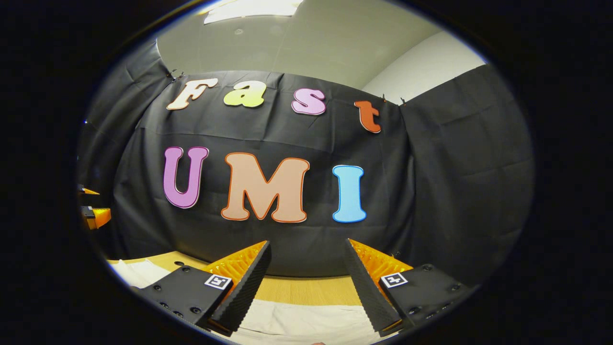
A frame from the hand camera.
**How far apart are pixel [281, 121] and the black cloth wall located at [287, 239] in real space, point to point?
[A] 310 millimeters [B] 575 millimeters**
B

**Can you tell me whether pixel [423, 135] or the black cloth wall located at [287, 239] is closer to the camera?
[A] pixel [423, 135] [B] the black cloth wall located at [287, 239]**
B

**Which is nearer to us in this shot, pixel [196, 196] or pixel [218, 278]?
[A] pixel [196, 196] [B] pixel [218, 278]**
B

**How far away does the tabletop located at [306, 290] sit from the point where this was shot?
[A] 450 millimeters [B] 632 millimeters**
A

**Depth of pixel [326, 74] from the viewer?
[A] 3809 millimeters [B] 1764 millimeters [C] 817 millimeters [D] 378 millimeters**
B

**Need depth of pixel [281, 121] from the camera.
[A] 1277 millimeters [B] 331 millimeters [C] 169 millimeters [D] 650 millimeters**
D

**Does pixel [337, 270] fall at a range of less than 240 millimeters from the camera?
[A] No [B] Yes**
A

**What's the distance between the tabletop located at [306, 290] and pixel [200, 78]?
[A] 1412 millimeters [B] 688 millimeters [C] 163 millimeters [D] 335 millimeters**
A

